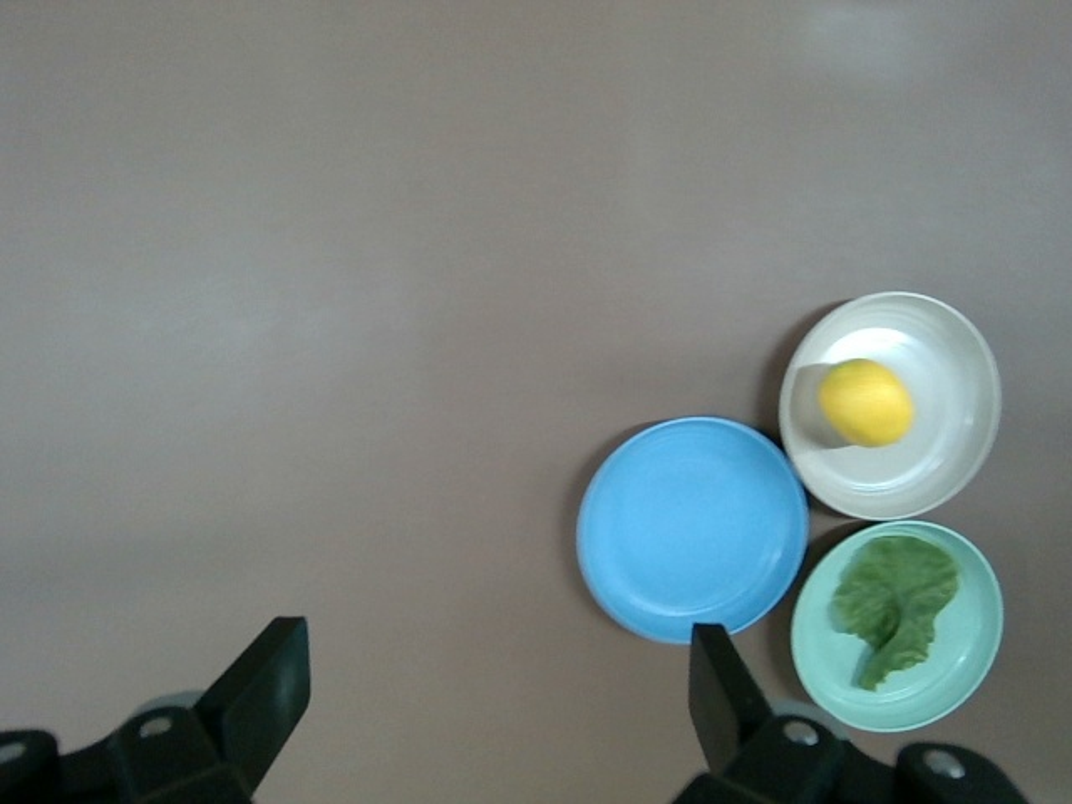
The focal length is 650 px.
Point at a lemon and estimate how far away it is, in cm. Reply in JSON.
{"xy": [866, 402], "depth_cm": 50.4}
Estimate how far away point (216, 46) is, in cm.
50.7
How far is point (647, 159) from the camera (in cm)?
54.1
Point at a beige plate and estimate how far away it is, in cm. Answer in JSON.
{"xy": [955, 453], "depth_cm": 56.0}
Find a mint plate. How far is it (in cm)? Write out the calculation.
Position in the image: (972, 670)
Endpoints: (791, 627), (1002, 627)
Apparent size = 1002 − 791 = 211 px
Physical size ≈ 19.4 cm
Distance = focal length × physical size / apparent size = 650 × 19.4 / 211 = 59.8 cm
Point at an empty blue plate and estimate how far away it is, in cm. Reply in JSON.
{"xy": [692, 530], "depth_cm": 56.2}
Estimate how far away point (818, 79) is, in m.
0.545
